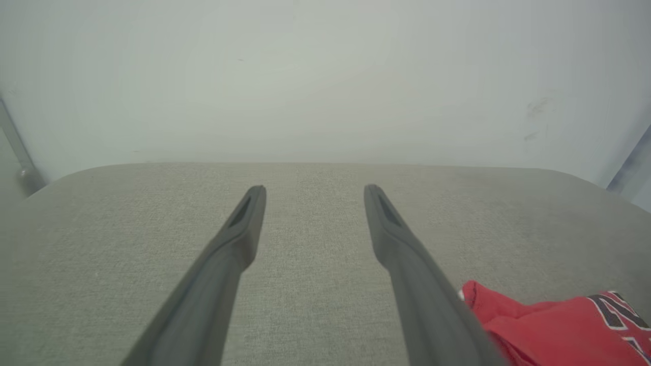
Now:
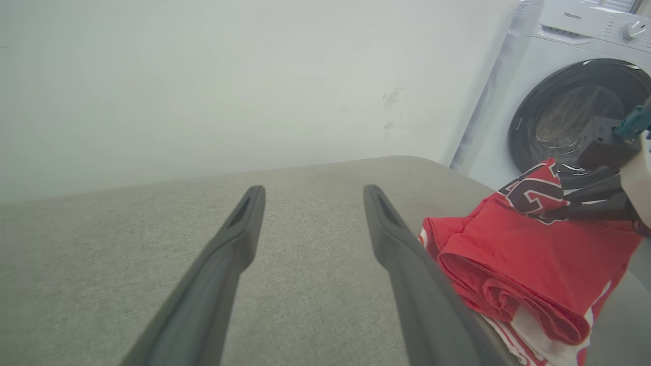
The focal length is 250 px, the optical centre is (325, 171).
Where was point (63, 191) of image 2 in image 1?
[258, 164]
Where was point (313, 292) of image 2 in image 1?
[466, 256]
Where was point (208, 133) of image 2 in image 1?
[358, 131]
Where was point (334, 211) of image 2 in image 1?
[478, 205]
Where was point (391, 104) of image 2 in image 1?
[537, 114]
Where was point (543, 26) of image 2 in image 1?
out of view
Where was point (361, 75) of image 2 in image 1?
[506, 84]
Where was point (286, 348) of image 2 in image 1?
[450, 285]
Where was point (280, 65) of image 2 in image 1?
[427, 75]
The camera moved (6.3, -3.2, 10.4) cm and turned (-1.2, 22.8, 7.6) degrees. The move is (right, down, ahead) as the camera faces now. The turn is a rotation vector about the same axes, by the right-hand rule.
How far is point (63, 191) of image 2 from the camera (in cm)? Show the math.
Same point in image 1: (258, 164)
Lens distortion: too large to triangulate
Estimated depth ≈ 44.4 cm
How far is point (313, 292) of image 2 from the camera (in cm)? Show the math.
Same point in image 1: (466, 256)
Lens distortion: small
Without the rotation = (466, 256) rotated by (1.2, -22.8, -7.6) degrees = (362, 229)
Disparity in y = 229 - 292 = -63 px
Pixels from centre = 229 - 171 = 58 px
Depth = (focal length × move down - pixels from centre × move ahead) / disparity = (250 × (-3.2) - 58 × 10.4) / (-63) = (-800 - 603.2) / (-63) = -1403.2 / (-63) = 22.3 cm
